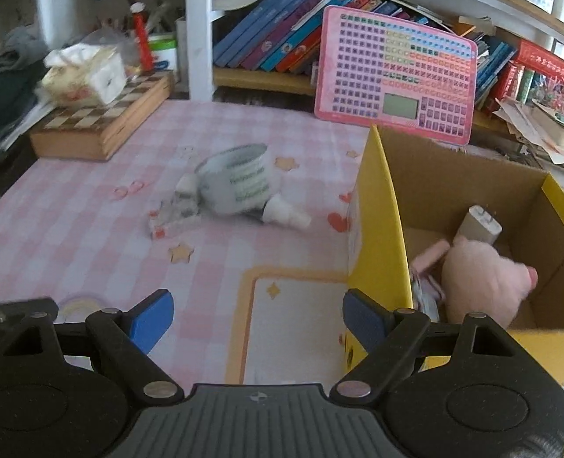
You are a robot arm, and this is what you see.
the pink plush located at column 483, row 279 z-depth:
23.4 cm
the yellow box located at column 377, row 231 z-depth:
23.2 cm
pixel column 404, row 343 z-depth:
7.5 cm
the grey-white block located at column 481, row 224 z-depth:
31.4 cm
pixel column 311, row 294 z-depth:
29.6 cm
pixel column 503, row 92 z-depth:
57.5 cm
